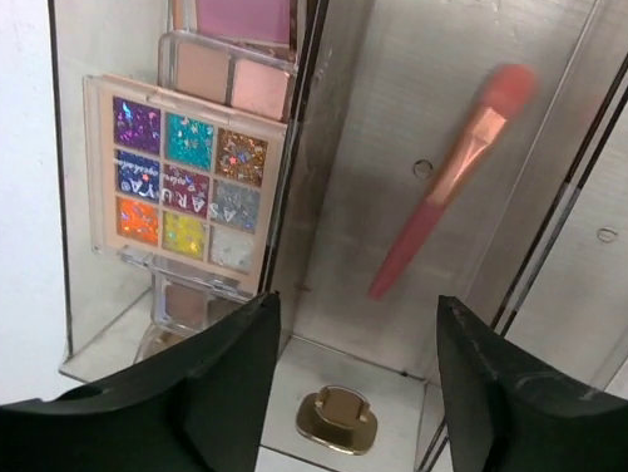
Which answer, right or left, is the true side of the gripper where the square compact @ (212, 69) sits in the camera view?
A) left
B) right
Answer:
A
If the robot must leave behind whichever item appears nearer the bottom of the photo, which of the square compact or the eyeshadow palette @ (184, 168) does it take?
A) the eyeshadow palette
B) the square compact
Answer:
B
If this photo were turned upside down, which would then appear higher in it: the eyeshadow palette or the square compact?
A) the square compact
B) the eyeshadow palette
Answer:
B
